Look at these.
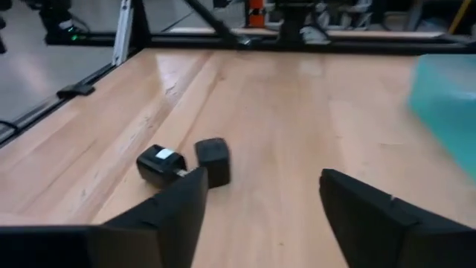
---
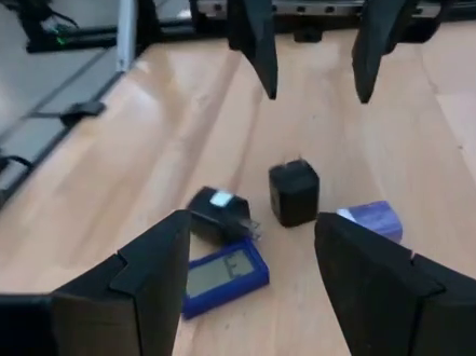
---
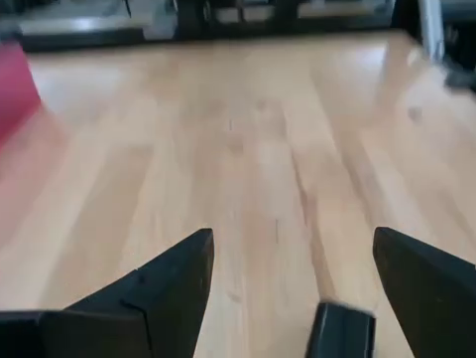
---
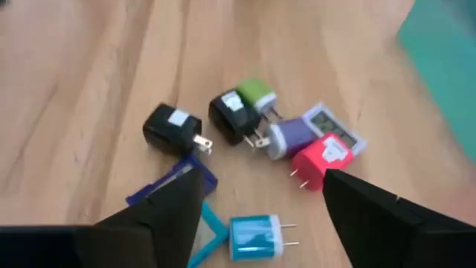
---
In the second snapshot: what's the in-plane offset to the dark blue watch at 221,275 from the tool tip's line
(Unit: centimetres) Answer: Left: 0.8 cm, down: 9.4 cm.
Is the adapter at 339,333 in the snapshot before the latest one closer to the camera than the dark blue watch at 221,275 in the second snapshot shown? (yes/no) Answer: Yes.
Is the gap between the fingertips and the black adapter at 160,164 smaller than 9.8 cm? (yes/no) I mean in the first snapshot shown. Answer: No.
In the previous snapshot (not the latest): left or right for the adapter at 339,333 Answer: Right.
